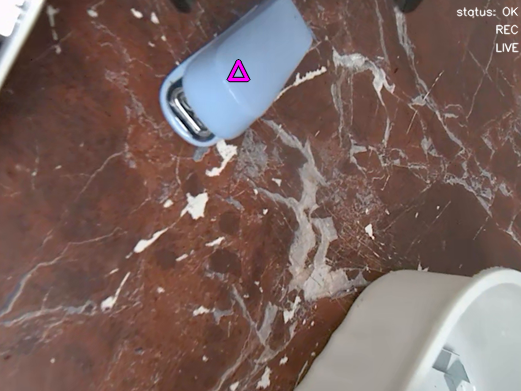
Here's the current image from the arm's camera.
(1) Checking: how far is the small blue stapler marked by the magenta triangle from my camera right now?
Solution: Roughly 0.130m from the viewpoint.
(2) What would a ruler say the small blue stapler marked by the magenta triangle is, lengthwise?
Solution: Probably 0.061m.
